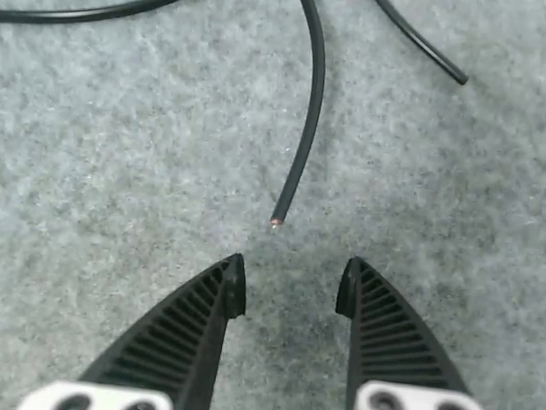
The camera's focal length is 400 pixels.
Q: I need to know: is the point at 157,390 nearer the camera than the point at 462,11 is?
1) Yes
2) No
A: 1
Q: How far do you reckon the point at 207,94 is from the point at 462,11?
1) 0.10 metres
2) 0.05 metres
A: 1
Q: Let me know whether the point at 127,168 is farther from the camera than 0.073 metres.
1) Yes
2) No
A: 1
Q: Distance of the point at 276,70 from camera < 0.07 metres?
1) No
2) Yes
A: 1
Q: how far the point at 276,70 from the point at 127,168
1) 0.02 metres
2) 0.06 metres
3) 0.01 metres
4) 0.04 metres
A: 2
